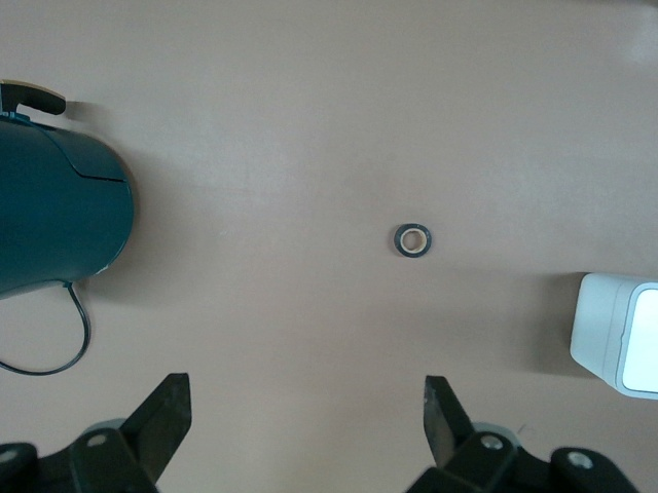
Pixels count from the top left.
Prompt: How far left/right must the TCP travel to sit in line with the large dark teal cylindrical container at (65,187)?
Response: Approximately 304 millimetres to the left.

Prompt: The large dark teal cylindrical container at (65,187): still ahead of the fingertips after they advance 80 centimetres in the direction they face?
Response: No

